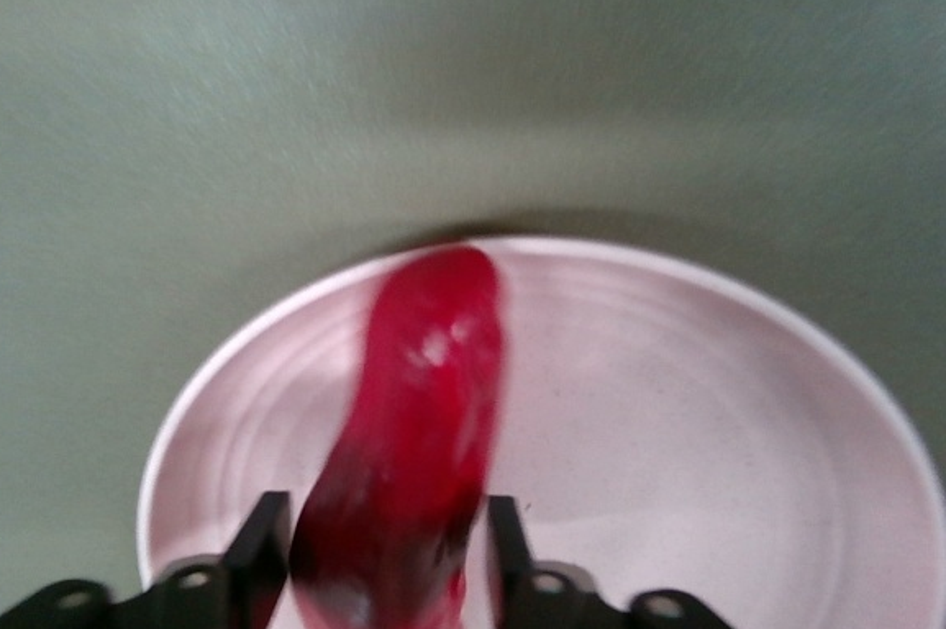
Quick one: gripper-relative move to the red chili pepper at 394,500, all three components? Answer: 0.4 cm right, 2.6 cm up, 3.1 cm back
